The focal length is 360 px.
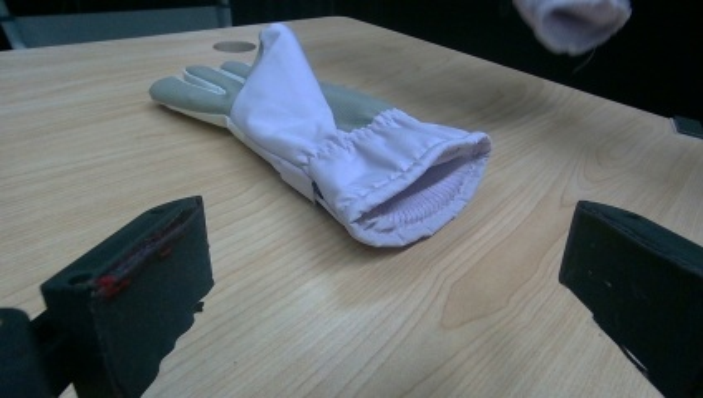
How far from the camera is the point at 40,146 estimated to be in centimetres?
22.8

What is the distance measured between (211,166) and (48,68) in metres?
0.24

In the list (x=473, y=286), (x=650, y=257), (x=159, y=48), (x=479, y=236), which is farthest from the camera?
(x=159, y=48)

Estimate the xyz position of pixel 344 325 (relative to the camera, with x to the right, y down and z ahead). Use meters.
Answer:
(-0.003, 0.051, 0.144)

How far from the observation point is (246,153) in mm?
242

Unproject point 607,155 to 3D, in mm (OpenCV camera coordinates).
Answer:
(202, -35, 282)

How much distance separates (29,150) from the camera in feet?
0.73

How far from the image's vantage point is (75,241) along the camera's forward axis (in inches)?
6.59

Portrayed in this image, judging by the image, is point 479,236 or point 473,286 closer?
point 473,286

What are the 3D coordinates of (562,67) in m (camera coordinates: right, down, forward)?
(0.269, -0.169, 0.455)

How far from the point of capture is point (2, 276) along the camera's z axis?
0.488ft

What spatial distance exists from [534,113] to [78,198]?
359mm

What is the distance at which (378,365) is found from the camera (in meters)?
0.13

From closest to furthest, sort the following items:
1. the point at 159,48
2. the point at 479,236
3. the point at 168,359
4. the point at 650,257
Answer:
the point at 650,257 < the point at 168,359 < the point at 479,236 < the point at 159,48

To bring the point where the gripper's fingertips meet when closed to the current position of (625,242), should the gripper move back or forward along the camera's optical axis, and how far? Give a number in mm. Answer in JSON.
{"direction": "back", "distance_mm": 44}

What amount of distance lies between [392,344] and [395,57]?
38.2cm

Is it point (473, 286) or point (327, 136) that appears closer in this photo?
point (473, 286)

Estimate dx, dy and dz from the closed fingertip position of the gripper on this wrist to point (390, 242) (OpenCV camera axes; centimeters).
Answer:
(0.9, 1.4, 6.0)

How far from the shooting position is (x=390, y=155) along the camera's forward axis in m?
0.19

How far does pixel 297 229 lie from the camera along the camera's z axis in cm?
18.7

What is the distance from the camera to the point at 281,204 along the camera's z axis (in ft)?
0.66

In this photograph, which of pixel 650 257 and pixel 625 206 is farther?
pixel 625 206

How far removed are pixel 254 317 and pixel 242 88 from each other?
15.4 centimetres

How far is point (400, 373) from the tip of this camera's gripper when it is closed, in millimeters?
59

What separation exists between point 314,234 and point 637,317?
139 millimetres

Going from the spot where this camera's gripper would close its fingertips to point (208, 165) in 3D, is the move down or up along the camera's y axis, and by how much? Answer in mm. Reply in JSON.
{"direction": "up", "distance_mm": 29}

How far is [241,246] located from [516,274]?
135mm
